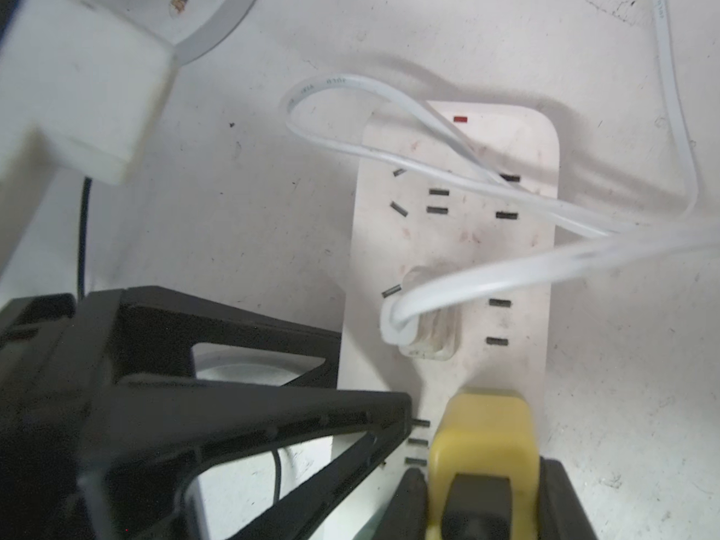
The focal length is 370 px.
Find the distance between the spot at <692, 245> and the camera. (in meters) Format: JSON

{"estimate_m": 0.109}

Does the camera see the yellow plug seen at <480, 430> at a greater distance than the spot at <418, 18>? Format: JSON

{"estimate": false}

How far into the scene is the spot at <137, 512>, counting from the camera (meters)? Format: JSON

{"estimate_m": 0.090}

